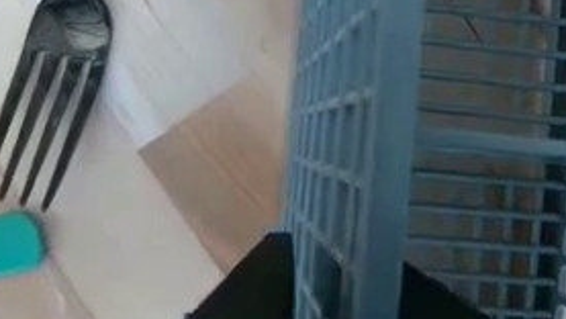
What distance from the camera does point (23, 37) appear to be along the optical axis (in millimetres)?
200

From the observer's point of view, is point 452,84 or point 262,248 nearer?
point 262,248

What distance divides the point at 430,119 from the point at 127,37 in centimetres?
9.8

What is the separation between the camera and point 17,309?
20.2cm

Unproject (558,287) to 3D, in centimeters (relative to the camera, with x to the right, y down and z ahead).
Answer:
(8.5, 3.9, 20.9)

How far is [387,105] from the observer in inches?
2.88

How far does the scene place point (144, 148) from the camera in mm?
205

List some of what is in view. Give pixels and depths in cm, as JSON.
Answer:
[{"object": "dark fork", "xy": [50, 93], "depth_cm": 20.1}]

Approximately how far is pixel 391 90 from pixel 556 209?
0.16 meters

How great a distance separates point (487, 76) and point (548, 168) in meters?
0.04

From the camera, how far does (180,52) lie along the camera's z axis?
20.6 cm

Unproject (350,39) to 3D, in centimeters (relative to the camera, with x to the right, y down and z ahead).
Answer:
(0.9, -1.7, 9.4)

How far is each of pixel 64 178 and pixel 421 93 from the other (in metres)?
0.12

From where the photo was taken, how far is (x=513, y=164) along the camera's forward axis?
0.705 feet

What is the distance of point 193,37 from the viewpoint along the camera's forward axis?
206mm

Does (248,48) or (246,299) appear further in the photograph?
(248,48)

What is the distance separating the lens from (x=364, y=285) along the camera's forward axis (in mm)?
74

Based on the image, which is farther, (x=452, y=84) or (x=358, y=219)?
(x=452, y=84)
